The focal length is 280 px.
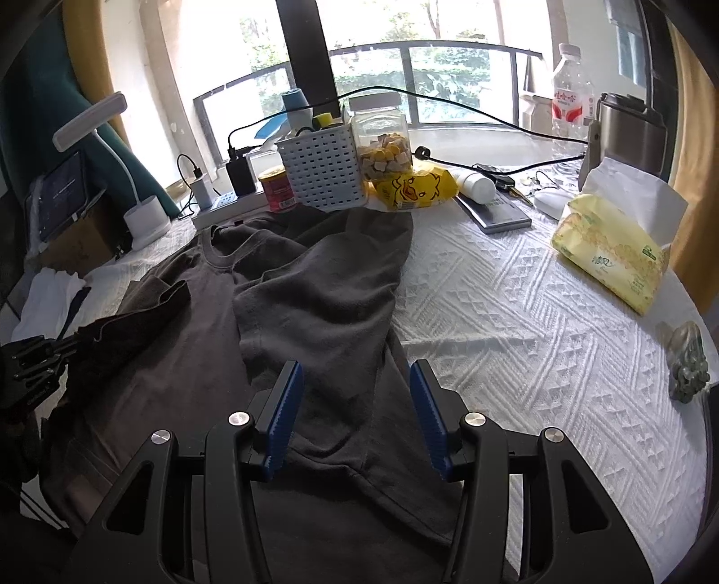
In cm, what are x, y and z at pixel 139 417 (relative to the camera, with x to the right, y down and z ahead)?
(-19.4, 11.2, 17.3)

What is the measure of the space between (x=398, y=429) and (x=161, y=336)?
0.26m

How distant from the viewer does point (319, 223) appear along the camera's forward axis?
0.31 metres

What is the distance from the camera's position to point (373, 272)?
228 mm

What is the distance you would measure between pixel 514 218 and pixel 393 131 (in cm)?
17.3

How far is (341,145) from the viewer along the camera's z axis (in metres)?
0.30

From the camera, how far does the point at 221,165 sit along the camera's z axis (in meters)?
1.82

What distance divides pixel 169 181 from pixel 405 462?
7.044 ft

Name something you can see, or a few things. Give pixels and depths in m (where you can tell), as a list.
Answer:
- white tablecloth (539, 324): 0.173 m
- dark grey T-shirt (315, 288): 0.211 m
- white perforated basket (321, 173): 0.325 m
- yellow tissue pack (611, 256)
- red tin (277, 188): 0.374 m

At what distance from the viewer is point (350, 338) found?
18.3 cm

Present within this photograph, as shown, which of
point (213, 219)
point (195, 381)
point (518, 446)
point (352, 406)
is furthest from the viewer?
point (213, 219)

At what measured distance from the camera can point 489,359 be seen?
0.17m

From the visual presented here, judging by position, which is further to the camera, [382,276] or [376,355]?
[382,276]

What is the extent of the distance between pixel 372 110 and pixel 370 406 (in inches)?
11.95

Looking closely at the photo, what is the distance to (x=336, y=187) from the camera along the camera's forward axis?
0.34 metres

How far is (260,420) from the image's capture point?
0.253 feet

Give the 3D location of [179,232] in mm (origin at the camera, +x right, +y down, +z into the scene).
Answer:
(-341, -117, 447)

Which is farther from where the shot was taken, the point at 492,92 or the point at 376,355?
the point at 492,92
